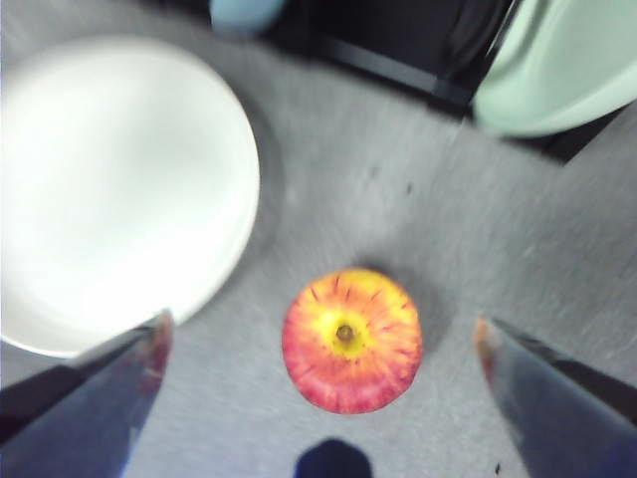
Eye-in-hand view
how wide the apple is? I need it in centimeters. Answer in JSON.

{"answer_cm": 6.4}

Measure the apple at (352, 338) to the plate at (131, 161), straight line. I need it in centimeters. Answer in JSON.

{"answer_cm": 19.6}

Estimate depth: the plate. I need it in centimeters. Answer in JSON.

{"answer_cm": 30.1}

